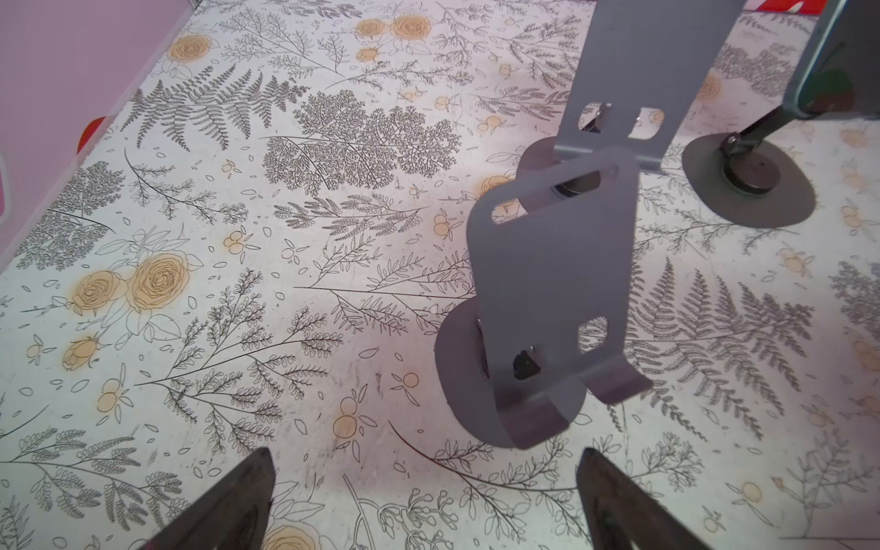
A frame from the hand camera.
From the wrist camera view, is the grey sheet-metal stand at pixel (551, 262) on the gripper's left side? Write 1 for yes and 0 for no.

0

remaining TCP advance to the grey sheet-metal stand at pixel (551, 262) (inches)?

1.2 inches along the approach axis.

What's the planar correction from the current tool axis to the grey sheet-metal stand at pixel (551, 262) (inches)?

The gripper should go 1.6 inches right and 2.0 inches up.

